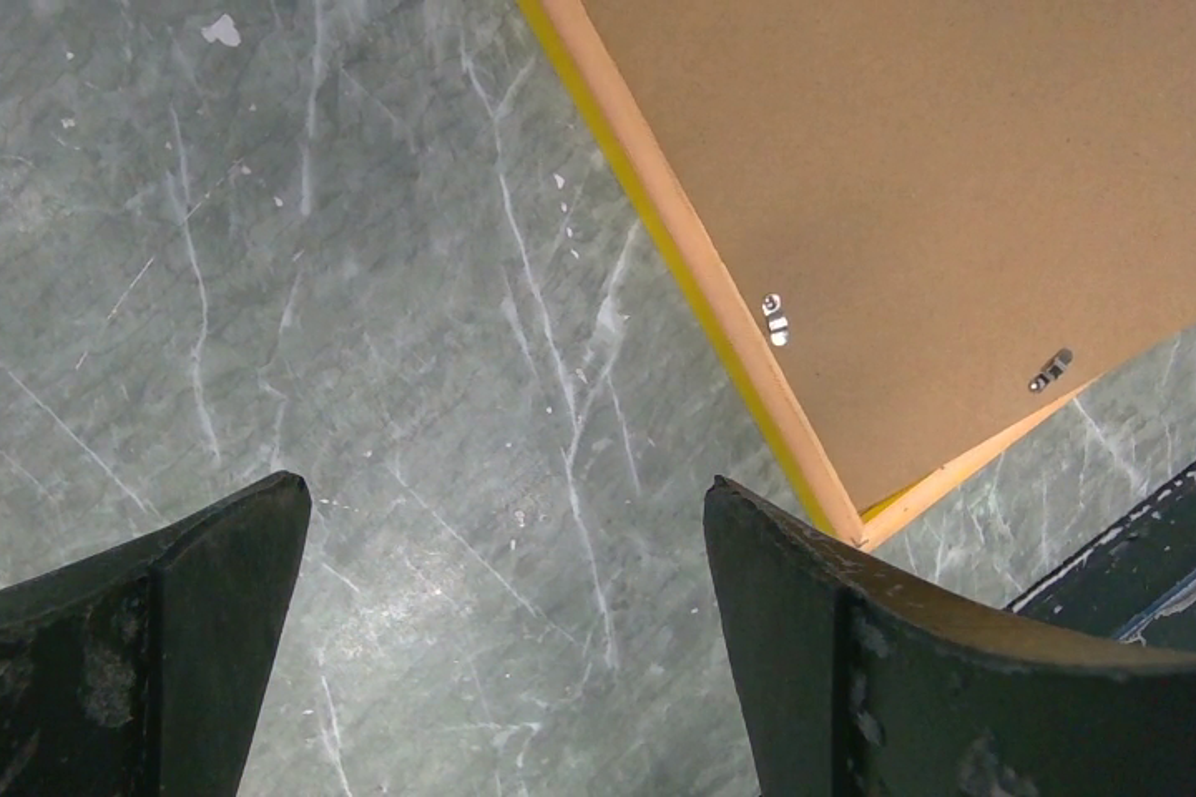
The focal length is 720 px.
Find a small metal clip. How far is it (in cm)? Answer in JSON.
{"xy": [1053, 369], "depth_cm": 34.3}
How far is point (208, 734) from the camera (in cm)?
10.5
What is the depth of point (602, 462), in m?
0.321
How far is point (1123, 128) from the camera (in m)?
0.319
